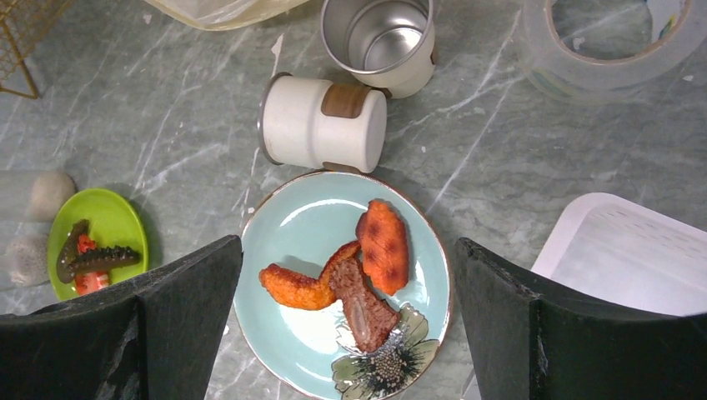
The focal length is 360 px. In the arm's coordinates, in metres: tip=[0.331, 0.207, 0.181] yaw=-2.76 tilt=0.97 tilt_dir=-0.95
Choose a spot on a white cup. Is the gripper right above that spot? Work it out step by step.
White cup: at (323, 120)
Where the gripper would land: (415, 231)
Error right in the image ≈ -0.057 m
Error up in the image ≈ 0.081 m
Image right, in the arm's axes = (cos(yaw), sin(yaw)) = (cos(-2.76), sin(-2.76)) = (-0.928, -0.372)
Image up, in the arm's axes = (-sin(yaw), cos(yaw)) = (0.372, -0.928)
Move = error right × image right + error up × image up = -0.057 × (-0.928, -0.372) + 0.081 × (0.372, -0.928) = (0.083, -0.054) m
New position = tip + move = (0.331, 0.207) + (0.083, -0.054) = (0.414, 0.153) m
Distance to move = √(0.083² + (-0.054)²) = 0.099 m
Lined up (within 0.02 m)? 0.099 ≥ 0.02, so no
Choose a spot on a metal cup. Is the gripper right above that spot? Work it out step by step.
Metal cup: at (376, 31)
Where the gripper would land: (415, 231)
Error right in the image ≈ -0.031 m
Error up in the image ≈ 0.168 m
Image right, in the arm's axes = (cos(yaw), sin(yaw)) = (cos(-2.76), sin(-2.76)) = (-0.928, -0.372)
Image up, in the arm's axes = (-sin(yaw), cos(yaw)) = (0.372, -0.928)
Move = error right × image right + error up × image up = -0.031 × (-0.928, -0.372) + 0.168 × (0.372, -0.928) = (0.091, -0.144) m
New position = tip + move = (0.331, 0.207) + (0.091, -0.144) = (0.422, 0.063) m
Distance to move = √(0.091² + (-0.144)²) = 0.170 m
Lined up (within 0.02 m)? 0.170 ≥ 0.02, so no
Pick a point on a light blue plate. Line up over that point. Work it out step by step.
Light blue plate: at (300, 225)
Where the gripper would land: (415, 231)
Error right in the image ≈ -0.106 m
Error up in the image ≈ 0.004 m
Image right, in the arm's axes = (cos(yaw), sin(yaw)) = (cos(-2.76), sin(-2.76)) = (-0.928, -0.372)
Image up, in the arm's axes = (-sin(yaw), cos(yaw)) = (0.372, -0.928)
Move = error right × image right + error up × image up = -0.106 × (-0.928, -0.372) + 0.004 × (0.372, -0.928) = (0.100, 0.036) m
New position = tip + move = (0.331, 0.207) + (0.100, 0.036) = (0.431, 0.243) m
Distance to move = √(0.100² + 0.036²) = 0.106 m
Already lined up (within 0.02 m)? 0.106 ≥ 0.02, so no
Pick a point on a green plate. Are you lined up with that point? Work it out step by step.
Green plate: at (99, 206)
Where the gripper would land: (415, 231)
Error right in the image ≈ -0.364 m
Error up in the image ≈ 0.023 m
Image right, in the arm's axes = (cos(yaw), sin(yaw)) = (cos(-2.76), sin(-2.76)) = (-0.928, -0.372)
Image up, in the arm's axes = (-sin(yaw), cos(yaw)) = (0.372, -0.928)
Move = error right × image right + error up × image up = -0.364 × (-0.928, -0.372) + 0.023 × (0.372, -0.928) = (0.346, 0.114) m
New position = tip + move = (0.331, 0.207) + (0.346, 0.114) = (0.677, 0.321) m
Distance to move = √(0.346² + 0.114²) = 0.364 m
Lined up (within 0.02 m)? 0.364 ≥ 0.02, so no
